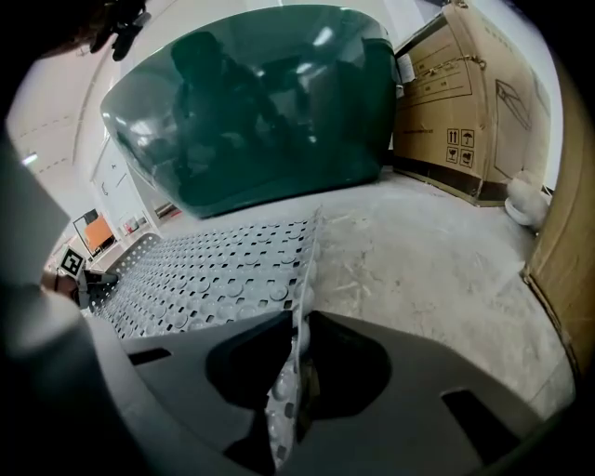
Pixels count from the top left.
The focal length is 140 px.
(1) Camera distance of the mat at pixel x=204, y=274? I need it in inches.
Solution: 7.2 in.
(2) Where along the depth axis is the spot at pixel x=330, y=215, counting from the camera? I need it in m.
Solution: 0.272 m.
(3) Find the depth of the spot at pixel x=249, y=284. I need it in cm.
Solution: 15.7 cm.
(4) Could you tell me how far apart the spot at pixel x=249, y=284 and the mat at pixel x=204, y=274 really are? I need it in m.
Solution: 0.085 m.
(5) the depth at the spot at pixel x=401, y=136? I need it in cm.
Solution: 41.2 cm.
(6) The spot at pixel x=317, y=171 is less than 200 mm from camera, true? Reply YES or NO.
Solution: NO.
